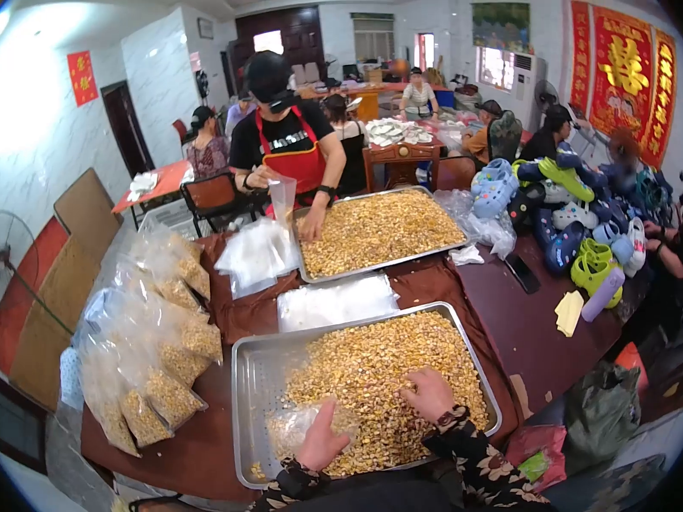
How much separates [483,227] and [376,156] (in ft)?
2.273

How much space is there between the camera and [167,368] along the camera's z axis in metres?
0.537

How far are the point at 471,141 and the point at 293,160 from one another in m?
1.991

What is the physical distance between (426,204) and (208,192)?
163.4 centimetres

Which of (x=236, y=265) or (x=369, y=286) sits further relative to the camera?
(x=236, y=265)

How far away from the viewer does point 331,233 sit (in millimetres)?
898

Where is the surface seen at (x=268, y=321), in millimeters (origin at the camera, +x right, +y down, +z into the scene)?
(-206, 189, 712)

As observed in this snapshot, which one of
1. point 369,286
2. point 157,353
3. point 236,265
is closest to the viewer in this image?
point 157,353

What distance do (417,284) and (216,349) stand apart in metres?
0.617

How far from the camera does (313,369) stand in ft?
1.959

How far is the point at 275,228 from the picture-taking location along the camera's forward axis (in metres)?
0.977

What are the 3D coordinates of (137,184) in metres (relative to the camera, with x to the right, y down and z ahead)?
(-2.276, -0.766, 2.206)

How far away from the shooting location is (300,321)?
68.8 cm

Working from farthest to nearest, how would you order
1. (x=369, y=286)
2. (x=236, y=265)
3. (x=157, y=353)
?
1. (x=236, y=265)
2. (x=369, y=286)
3. (x=157, y=353)

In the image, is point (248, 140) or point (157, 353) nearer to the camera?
point (157, 353)

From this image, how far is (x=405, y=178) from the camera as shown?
4.797ft

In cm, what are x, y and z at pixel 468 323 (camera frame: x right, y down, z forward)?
(35.0, 19.0, 65.0)

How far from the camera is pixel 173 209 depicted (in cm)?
219.2

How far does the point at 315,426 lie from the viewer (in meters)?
0.371

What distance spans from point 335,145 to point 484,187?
66.0 cm

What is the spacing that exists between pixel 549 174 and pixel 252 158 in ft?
3.860

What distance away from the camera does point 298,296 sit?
75.1 centimetres
